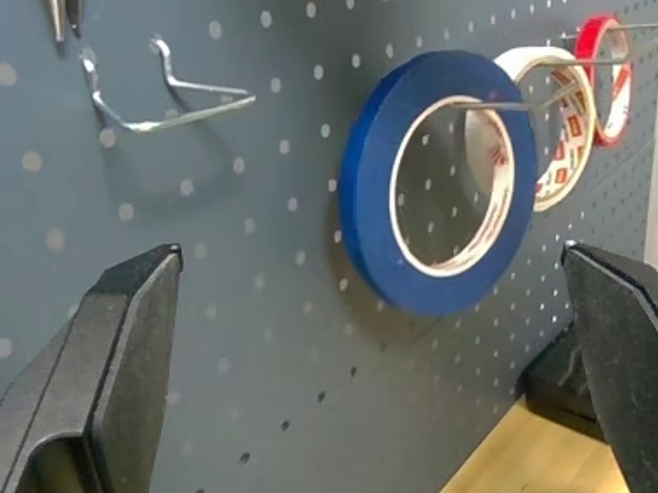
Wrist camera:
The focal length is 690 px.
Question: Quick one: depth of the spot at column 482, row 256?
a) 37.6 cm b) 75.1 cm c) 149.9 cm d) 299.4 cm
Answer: a)

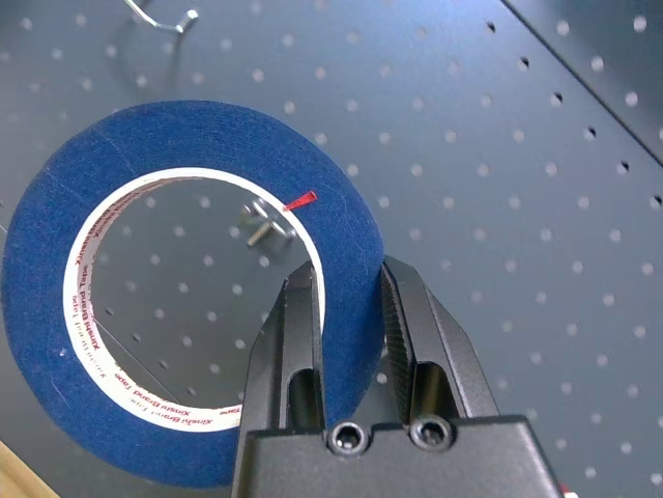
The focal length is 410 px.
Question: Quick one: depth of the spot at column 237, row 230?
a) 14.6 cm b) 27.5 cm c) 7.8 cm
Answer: b)

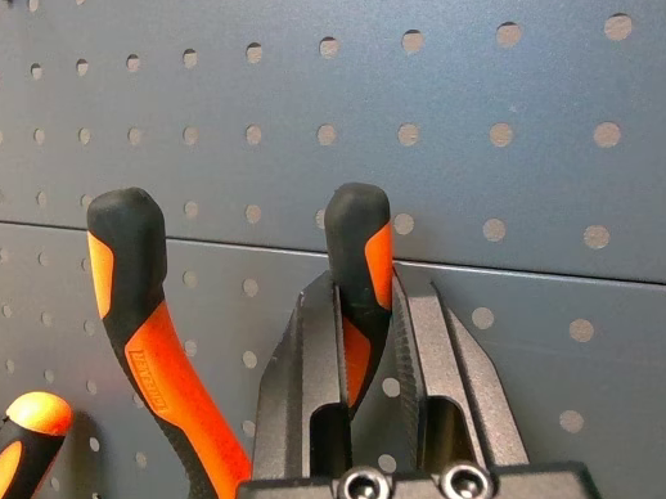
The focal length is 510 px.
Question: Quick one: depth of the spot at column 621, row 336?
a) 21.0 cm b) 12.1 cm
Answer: b)

